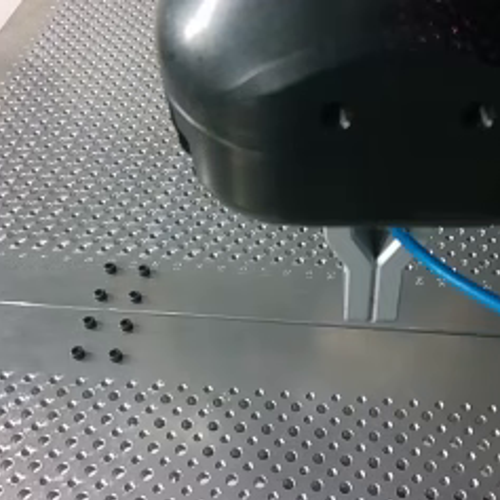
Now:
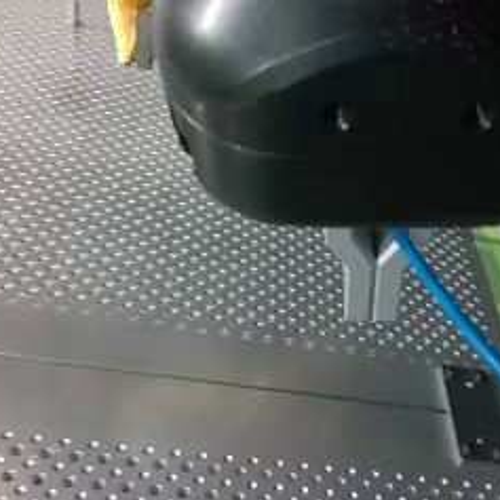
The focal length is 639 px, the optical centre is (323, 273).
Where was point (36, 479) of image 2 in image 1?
[212, 426]
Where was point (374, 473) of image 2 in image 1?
out of view
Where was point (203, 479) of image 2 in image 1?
[365, 422]
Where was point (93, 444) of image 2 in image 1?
[260, 391]
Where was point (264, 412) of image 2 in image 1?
[422, 354]
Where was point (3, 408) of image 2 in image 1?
[178, 362]
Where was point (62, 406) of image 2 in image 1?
[229, 357]
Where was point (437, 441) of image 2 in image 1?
out of view
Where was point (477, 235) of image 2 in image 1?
out of view
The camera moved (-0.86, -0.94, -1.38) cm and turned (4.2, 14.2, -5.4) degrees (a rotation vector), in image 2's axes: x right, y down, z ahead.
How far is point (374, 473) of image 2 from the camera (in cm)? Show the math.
Same point in image 1: out of view, so can't triangulate
Depth: about 52.4 cm
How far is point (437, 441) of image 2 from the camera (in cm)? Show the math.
Same point in image 1: out of view, so can't triangulate
Depth: about 56.0 cm
